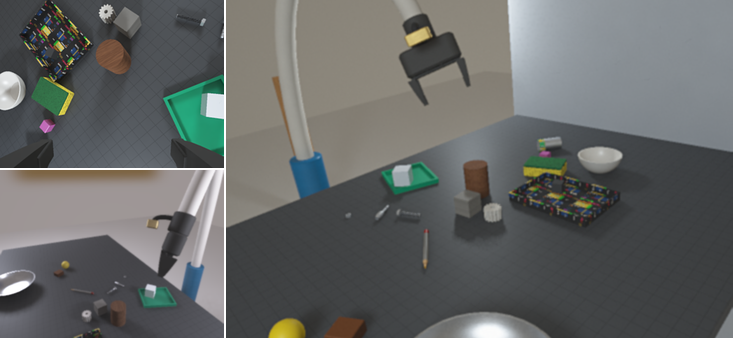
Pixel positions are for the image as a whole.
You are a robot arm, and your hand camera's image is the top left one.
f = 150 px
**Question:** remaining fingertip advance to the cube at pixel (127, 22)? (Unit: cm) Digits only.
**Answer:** 20.3

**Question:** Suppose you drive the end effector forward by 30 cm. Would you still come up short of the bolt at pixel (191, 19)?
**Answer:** nope

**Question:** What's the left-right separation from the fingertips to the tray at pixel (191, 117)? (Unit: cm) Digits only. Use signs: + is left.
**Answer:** -15.0

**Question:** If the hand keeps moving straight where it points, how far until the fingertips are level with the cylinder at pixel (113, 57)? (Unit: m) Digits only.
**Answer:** 0.159

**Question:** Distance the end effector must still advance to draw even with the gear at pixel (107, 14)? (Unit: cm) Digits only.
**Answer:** 24.1

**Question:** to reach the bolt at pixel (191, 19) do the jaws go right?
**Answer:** yep

